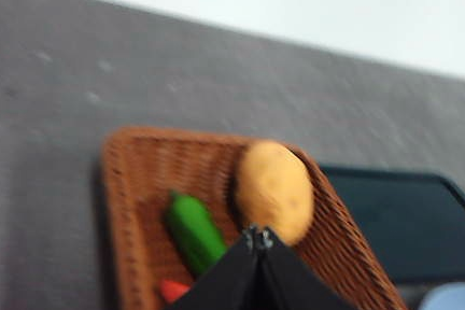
How far do I need to slide sideways to line up with the wicker basket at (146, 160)? Write numbers in words. left by four inches
right shift needed to reach the round yellow-orange potato? Write 1 for yes and 0 for no. 1
What distance along the pointing axis separates the jaws from the wicker basket? Write numbers in words. ten inches
What distance along the pointing axis separates the jaws from the round yellow-orange potato? Write numbers in words. ten inches
